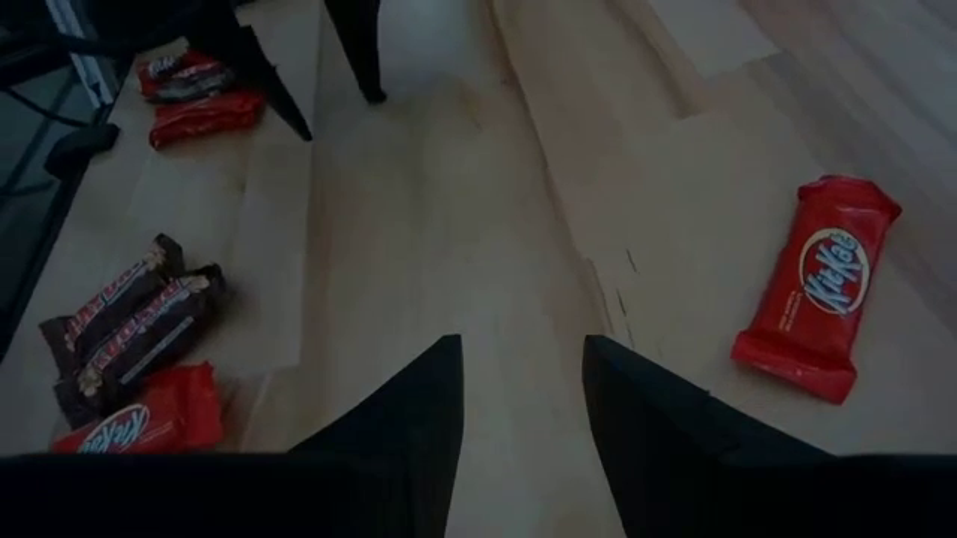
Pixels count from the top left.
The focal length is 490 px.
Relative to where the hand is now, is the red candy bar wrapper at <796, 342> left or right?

Right

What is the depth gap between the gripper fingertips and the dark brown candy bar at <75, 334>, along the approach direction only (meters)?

0.131 meters

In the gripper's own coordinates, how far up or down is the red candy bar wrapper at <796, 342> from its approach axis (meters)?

0.027 meters down

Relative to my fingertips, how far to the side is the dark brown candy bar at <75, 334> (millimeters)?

227 millimeters to the left

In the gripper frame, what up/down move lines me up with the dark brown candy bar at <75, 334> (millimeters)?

64 millimeters down

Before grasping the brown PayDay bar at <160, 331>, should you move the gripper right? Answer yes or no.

No

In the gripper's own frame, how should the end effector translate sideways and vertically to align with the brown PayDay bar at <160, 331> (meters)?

0.170 meters to the left, 0.055 meters down

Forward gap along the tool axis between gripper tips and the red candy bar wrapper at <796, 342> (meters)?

0.054 meters

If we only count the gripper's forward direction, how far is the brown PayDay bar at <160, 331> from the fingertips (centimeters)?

11.7 centimeters

